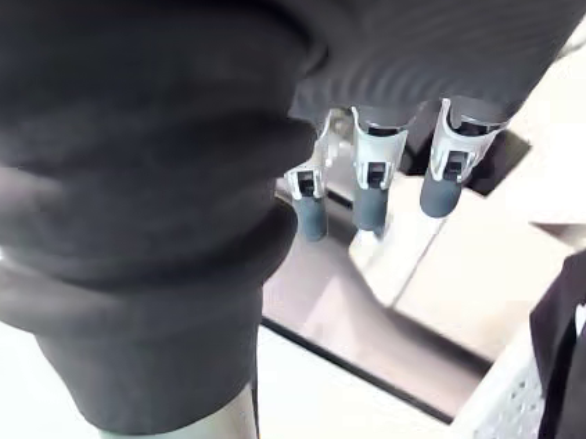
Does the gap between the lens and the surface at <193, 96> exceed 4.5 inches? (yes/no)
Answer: no
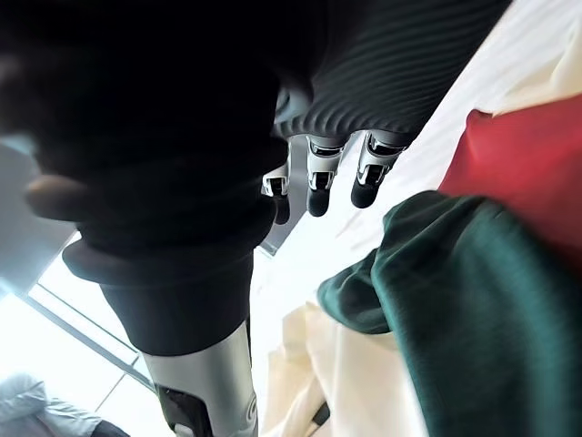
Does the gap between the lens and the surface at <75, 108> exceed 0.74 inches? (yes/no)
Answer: yes
